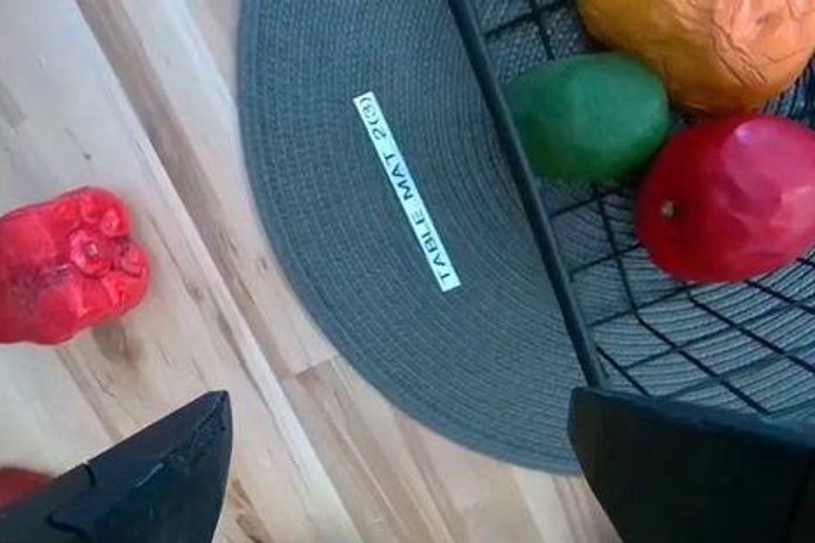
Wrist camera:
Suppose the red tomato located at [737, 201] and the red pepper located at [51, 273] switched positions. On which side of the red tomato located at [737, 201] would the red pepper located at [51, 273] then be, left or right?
Right
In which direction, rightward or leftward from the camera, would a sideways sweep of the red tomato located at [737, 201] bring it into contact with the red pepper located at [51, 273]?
Leftward
